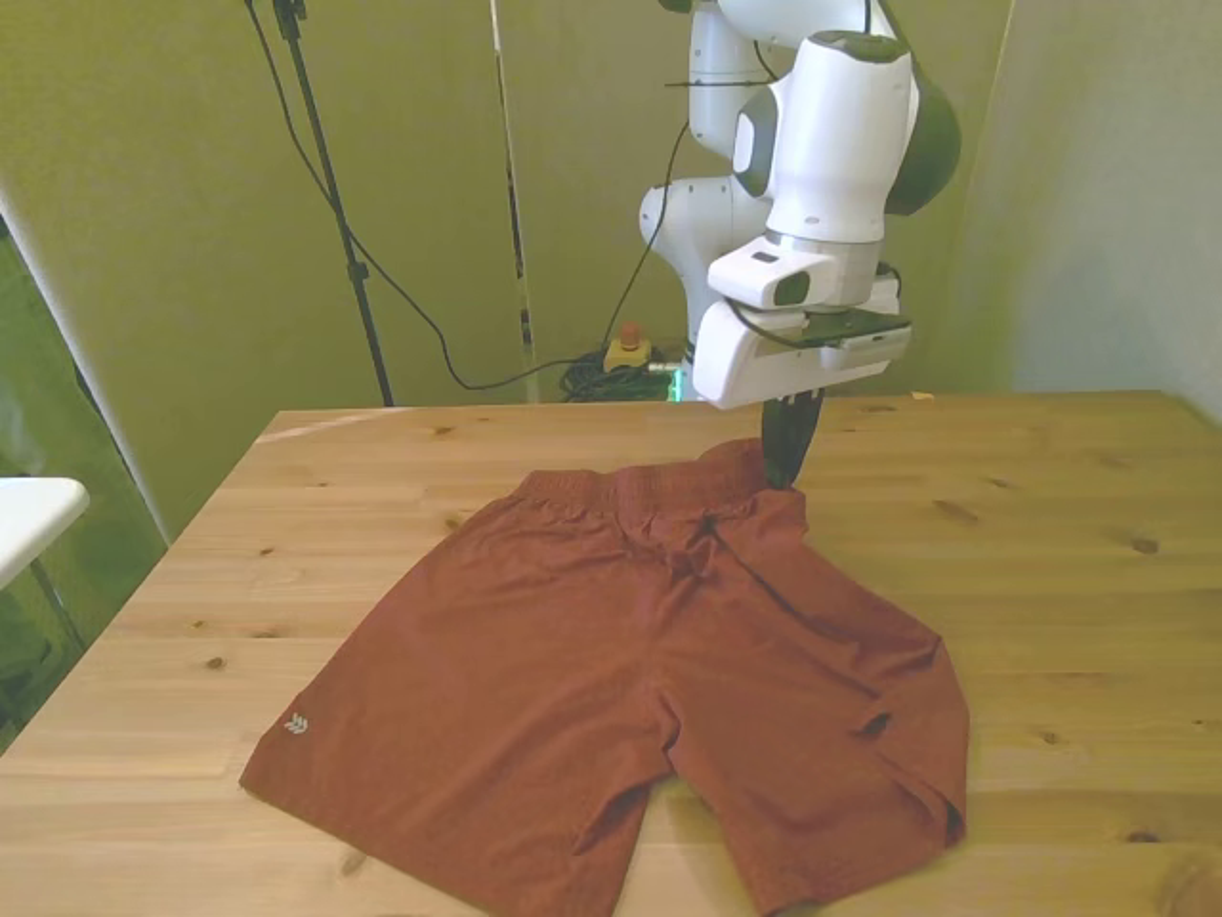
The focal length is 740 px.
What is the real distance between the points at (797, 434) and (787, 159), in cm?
21.8
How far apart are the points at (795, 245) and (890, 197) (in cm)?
13.1
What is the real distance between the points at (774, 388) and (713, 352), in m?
0.063
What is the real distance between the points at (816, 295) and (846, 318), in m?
0.051
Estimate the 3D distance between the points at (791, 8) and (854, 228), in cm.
29.4
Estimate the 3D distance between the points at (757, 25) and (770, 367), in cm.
36.5
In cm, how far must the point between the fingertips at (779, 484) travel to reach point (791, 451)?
4.0
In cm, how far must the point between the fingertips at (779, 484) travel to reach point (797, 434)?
5.4
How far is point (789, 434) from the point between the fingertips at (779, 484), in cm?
5.7
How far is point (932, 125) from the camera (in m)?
0.569
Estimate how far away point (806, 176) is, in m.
0.507
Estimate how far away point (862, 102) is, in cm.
47.8
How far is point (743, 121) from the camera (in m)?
0.571
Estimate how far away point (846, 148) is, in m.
0.489
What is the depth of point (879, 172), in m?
0.500
